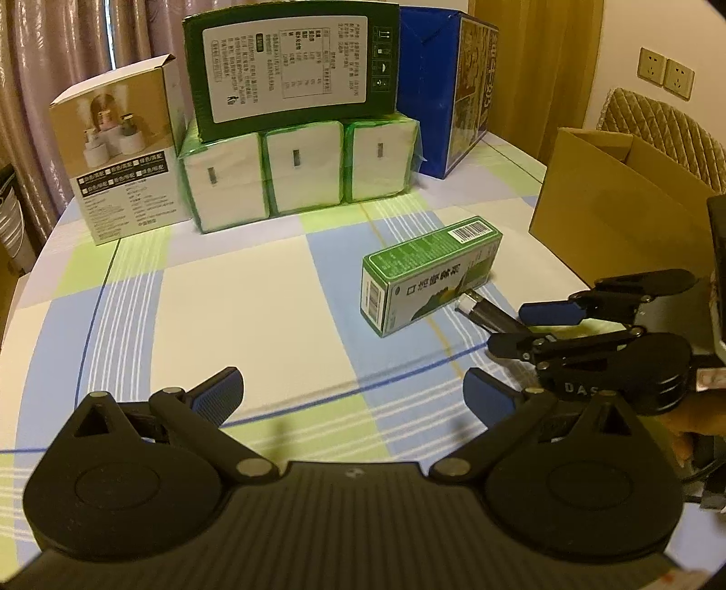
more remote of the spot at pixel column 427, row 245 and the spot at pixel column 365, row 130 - the spot at pixel column 365, row 130
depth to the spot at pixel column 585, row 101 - 0.71 m
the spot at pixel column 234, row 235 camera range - 0.34 m
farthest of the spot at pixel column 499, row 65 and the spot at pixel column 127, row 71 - the spot at pixel column 499, row 65
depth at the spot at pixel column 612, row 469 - 0.05 m
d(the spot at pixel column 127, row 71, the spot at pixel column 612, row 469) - 0.43 m
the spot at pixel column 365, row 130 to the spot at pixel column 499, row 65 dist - 0.48 m
